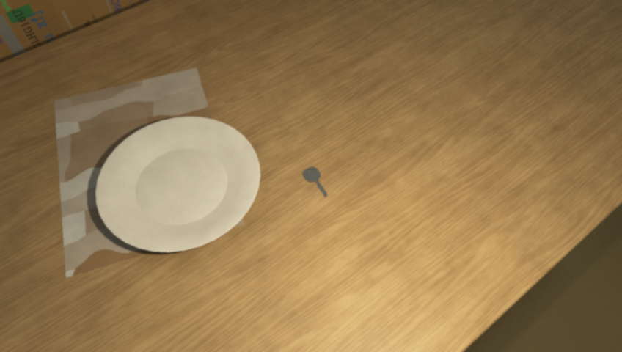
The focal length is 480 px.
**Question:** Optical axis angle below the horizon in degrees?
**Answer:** 56

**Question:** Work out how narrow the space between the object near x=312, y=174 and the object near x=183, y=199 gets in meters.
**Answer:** 0.071

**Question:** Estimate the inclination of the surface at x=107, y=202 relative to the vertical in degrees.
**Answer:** 67

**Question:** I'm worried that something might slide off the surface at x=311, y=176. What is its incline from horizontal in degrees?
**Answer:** 0

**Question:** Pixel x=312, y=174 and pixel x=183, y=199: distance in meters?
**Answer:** 0.206

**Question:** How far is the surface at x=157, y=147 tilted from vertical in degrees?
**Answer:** 71

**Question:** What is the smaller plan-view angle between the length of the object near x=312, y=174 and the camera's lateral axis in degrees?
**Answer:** 61

